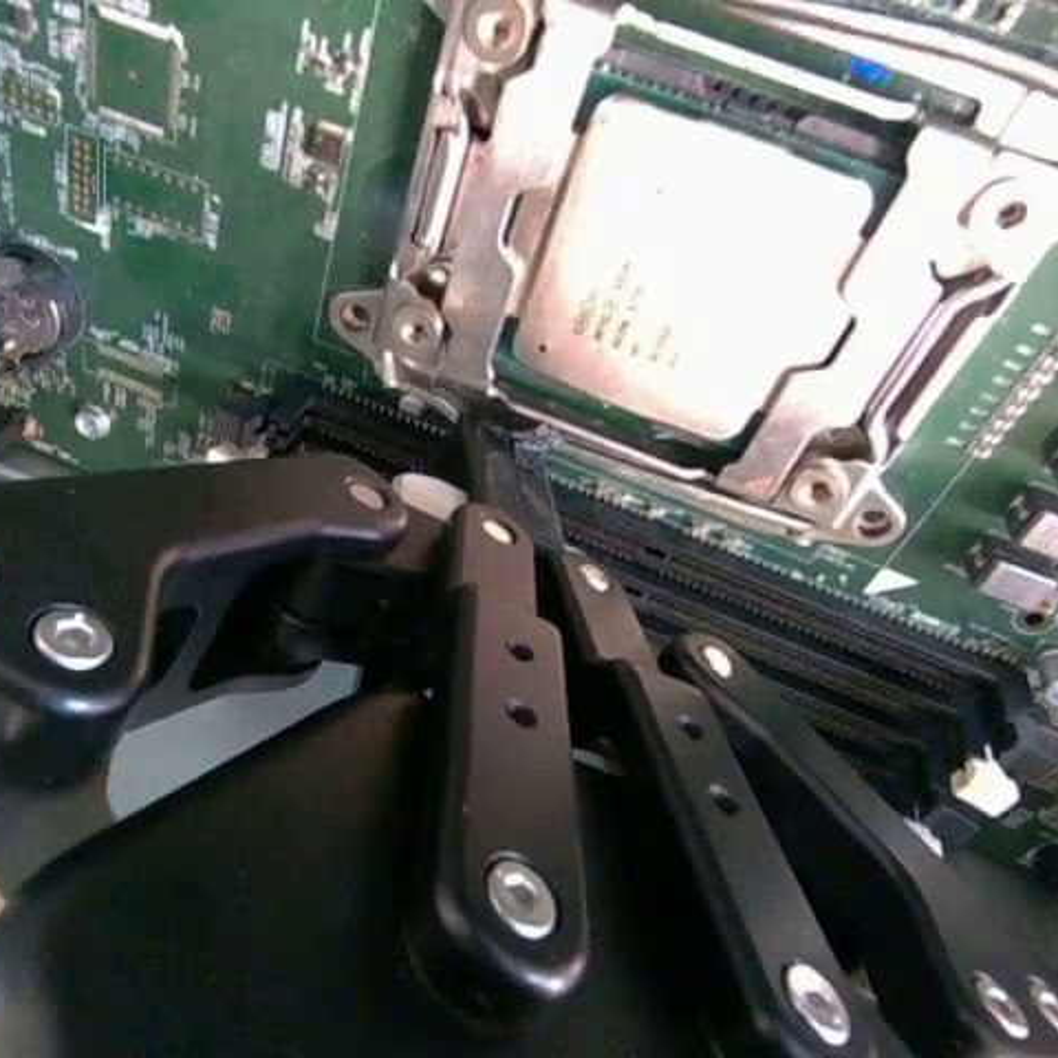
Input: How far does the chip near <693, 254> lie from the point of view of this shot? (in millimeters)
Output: About 122 millimeters from the camera.
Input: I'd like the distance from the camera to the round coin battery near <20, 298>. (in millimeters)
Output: Its depth is about 167 millimeters.
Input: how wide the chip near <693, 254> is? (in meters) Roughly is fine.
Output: 0.04 meters, roughly.
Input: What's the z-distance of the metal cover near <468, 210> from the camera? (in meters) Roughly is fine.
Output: Looks like 0.13 meters.
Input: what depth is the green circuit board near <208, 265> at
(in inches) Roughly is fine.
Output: That's 6 inches.
